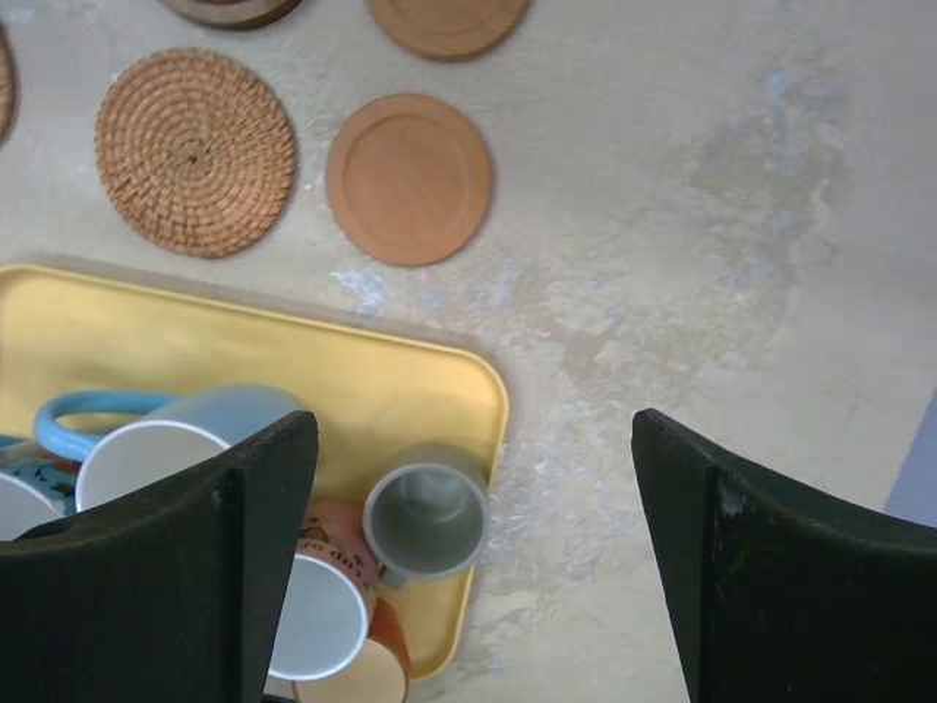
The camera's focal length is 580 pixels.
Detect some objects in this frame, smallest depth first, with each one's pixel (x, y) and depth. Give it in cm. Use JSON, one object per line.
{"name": "light blue mug", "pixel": [37, 486], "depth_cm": 24.2}
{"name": "light blue mug", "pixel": [173, 434], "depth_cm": 24.6}
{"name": "round brown coaster", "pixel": [193, 150], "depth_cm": 30.9}
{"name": "round brown coaster", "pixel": [410, 177], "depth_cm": 31.2}
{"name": "yellow tray", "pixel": [372, 396], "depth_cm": 34.0}
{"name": "gray mug", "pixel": [428, 517], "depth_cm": 34.6}

